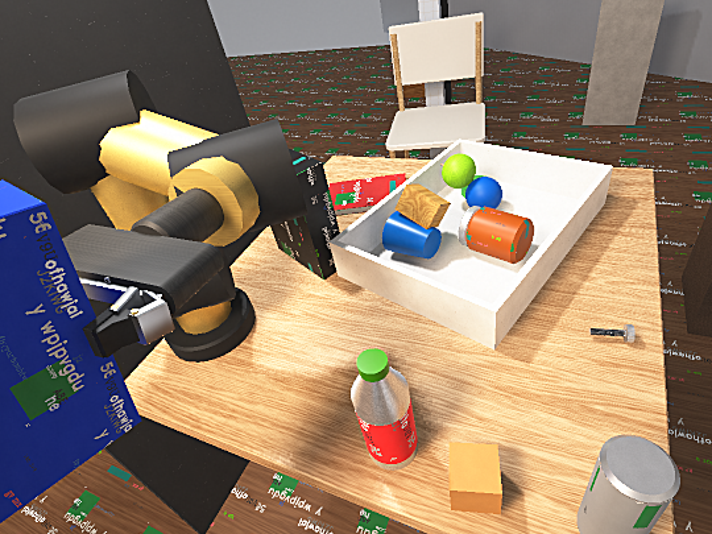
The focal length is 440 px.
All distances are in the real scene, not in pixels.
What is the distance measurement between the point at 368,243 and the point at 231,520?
3.371ft

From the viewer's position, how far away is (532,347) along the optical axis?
23.16 inches

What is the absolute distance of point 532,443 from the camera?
49.1 centimetres

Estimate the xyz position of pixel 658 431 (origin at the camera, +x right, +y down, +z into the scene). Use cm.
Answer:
(33.1, 18.0, 47.6)

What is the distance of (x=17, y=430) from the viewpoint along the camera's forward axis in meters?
0.257

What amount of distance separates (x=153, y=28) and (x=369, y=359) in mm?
874

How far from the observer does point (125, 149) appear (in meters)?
0.461

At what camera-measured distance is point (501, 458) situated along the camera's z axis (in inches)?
19.09

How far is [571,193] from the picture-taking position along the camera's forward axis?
0.814 meters

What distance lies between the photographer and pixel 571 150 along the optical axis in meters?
2.549

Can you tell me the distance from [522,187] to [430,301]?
39.0 centimetres

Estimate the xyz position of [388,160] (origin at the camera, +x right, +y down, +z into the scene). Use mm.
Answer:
(80, -261, 1073)

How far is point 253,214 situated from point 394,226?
1.111 feet

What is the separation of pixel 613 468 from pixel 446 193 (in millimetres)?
653

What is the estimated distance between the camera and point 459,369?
1.909 ft

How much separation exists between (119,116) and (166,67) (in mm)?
584

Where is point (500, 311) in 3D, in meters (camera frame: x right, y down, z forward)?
(0.186, 0.057, 0.560)

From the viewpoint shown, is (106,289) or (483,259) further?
(483,259)

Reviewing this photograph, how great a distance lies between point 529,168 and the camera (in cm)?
84.3
